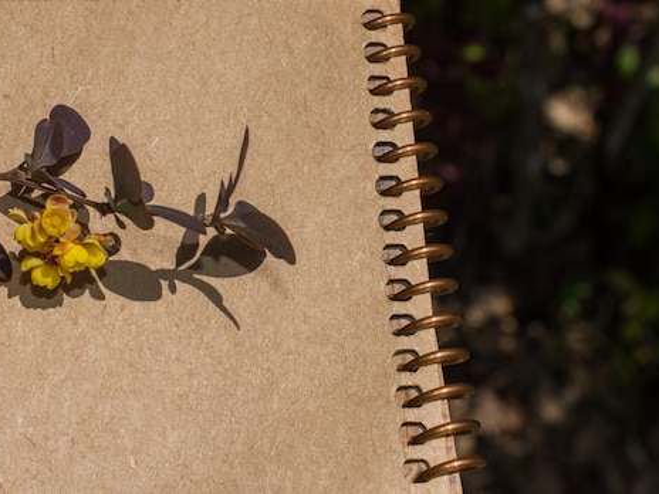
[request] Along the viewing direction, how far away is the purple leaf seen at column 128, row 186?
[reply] 0.330 m
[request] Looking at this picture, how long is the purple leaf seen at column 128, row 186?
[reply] 0.021 m
